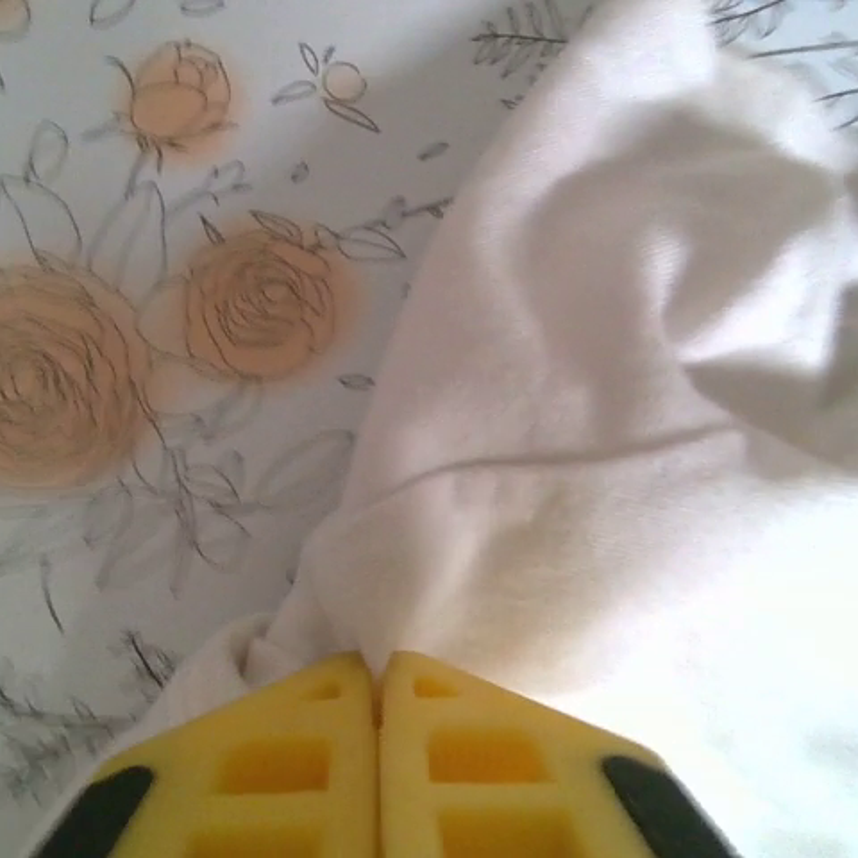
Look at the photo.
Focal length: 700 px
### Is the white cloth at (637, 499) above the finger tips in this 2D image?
Yes.

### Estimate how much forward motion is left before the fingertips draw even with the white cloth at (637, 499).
Approx. 2.6 cm.

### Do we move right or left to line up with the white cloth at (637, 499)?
Right.

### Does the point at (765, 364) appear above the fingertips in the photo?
Yes.

